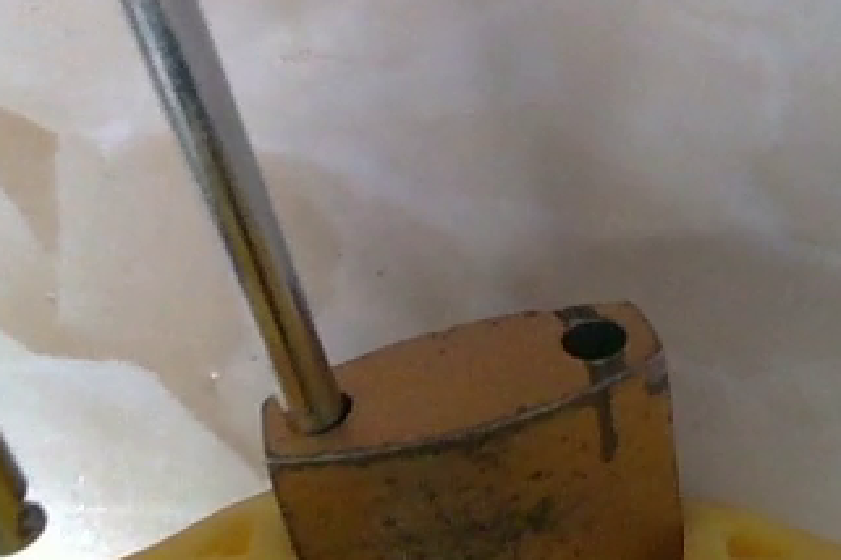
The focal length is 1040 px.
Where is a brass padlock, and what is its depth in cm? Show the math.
Location: (488, 516)
Endpoints: (296, 550), (672, 448)
Size in the image = √((672 − 296)² + (550 − 448)²) = 390 px
Actual size ≈ 2.9 cm
Depth = focal length × actual size / size in the image = 1040 × 2.9 / 390 = 7.7 cm
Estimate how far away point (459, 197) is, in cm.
9.6
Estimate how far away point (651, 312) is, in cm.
9.4
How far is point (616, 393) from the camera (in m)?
0.074
